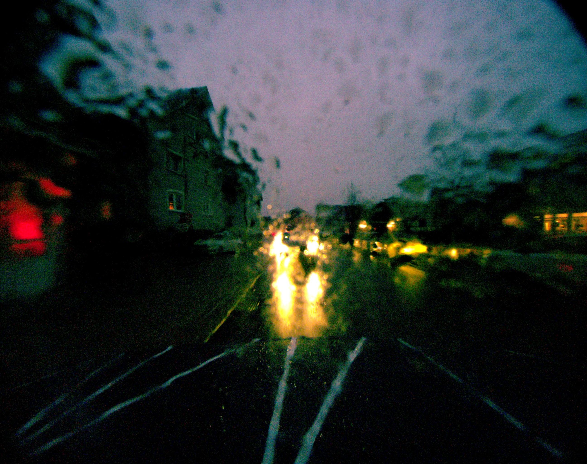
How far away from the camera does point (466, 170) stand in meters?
8.41

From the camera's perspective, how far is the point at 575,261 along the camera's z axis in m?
4.29

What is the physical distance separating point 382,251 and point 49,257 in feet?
44.9

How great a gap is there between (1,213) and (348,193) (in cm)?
2210

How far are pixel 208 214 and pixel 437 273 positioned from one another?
14852mm

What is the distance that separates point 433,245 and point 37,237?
741 inches

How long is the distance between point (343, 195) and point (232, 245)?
13.5 meters

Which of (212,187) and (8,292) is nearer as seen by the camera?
(8,292)

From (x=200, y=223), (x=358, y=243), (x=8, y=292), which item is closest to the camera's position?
(x=8, y=292)

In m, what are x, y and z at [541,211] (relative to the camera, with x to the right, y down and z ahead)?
(24.64, -2.24, 20.58)

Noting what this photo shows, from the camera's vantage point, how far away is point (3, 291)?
4.16 metres

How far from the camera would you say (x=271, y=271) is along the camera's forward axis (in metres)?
9.15

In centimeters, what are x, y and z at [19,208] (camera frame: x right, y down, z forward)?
(-611, -56, 458)

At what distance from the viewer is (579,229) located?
2264cm

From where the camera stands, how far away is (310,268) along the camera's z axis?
10.4 meters

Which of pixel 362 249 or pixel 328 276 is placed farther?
pixel 362 249

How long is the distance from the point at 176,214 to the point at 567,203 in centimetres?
3224

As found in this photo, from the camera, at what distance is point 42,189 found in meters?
4.82

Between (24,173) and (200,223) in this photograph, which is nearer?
(24,173)

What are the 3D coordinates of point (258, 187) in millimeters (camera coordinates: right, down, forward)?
(-5216, -6637, 29596)

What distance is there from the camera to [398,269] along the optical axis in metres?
9.26

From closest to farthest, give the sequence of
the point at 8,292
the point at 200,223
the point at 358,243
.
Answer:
the point at 8,292
the point at 200,223
the point at 358,243

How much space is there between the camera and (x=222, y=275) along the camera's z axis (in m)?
7.86
